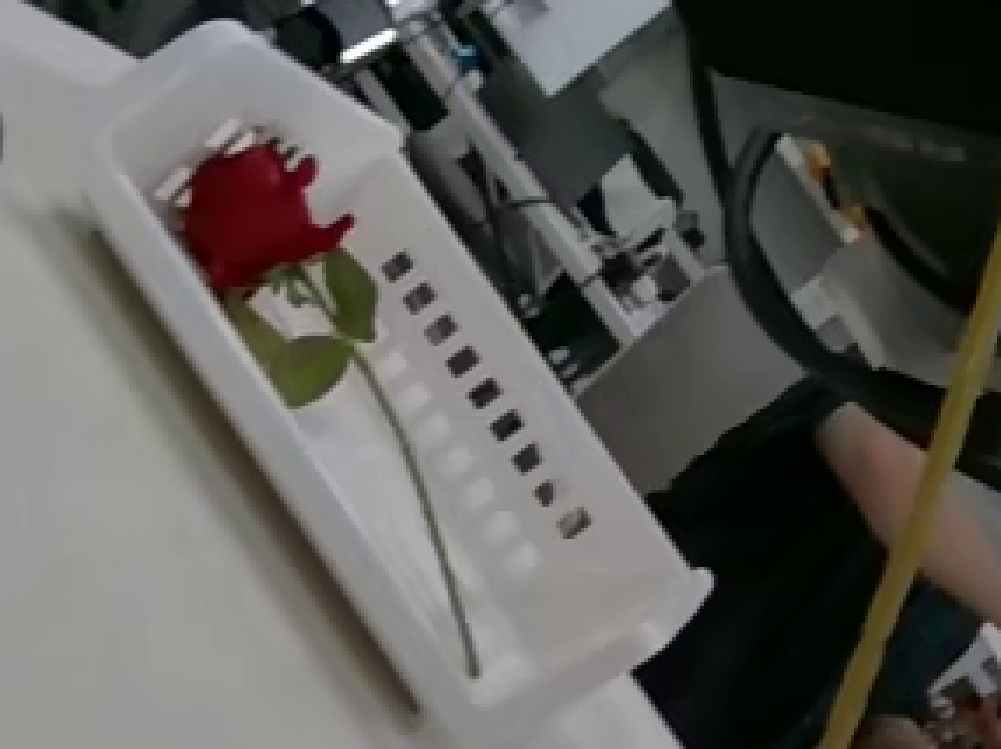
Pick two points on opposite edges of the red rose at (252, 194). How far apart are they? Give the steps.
Physical size ≈ 6.5 cm
Edge pixels: (234, 151), (282, 263)
Apparent size = √((282 − 234)² + (263 − 151)²) = 122 px
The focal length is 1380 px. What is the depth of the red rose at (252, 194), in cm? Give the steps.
Depth = focal length × physical size ÷ apparent size = 1380 × 6.5 ÷ 122 = 73.5 cm
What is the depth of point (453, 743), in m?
0.674
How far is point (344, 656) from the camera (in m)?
0.628
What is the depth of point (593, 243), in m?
3.112
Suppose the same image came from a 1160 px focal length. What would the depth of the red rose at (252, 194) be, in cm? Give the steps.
Depth = focal length × physical size ÷ apparent size = 1160 × 6.5 ÷ 122 = 61.8 cm
